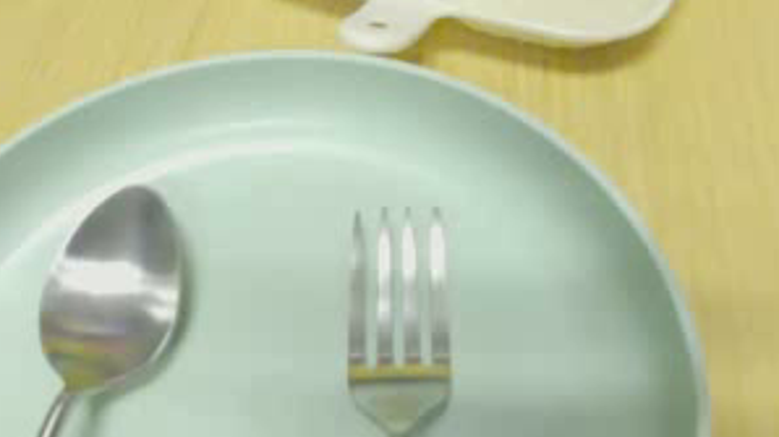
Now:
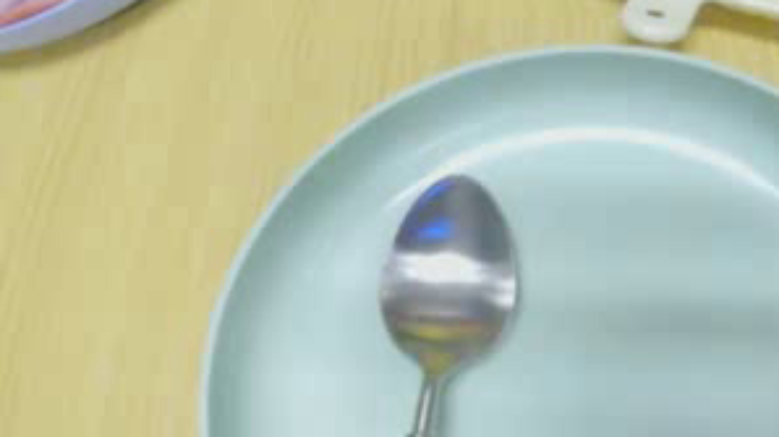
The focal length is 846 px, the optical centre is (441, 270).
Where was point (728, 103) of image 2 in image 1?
[438, 113]
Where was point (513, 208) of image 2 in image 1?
[193, 219]
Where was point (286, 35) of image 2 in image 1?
[23, 53]
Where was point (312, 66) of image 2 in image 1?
[38, 83]
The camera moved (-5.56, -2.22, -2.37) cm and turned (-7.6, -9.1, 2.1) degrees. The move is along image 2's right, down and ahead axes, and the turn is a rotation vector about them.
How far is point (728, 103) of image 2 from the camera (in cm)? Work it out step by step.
Same point in image 1: (438, 113)
Lens distortion: too large to triangulate
Estimated depth ≈ 24.6 cm
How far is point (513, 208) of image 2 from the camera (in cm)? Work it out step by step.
Same point in image 1: (193, 219)
Lens distortion: too large to triangulate
Estimated depth ≈ 25.5 cm
